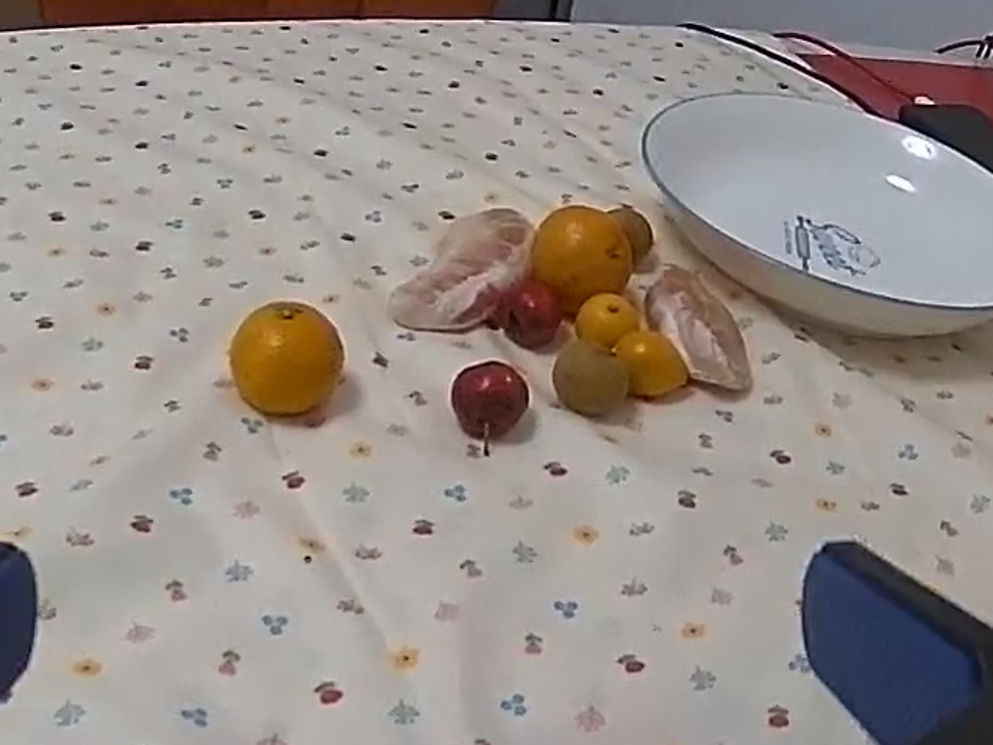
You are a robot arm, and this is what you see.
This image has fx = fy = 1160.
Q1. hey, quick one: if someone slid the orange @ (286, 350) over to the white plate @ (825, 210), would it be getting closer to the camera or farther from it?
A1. farther

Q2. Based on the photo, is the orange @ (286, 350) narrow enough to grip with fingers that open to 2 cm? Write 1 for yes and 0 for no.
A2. 0

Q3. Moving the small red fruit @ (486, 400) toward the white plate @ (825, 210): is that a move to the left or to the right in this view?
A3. right

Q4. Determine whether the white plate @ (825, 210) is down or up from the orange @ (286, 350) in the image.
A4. up

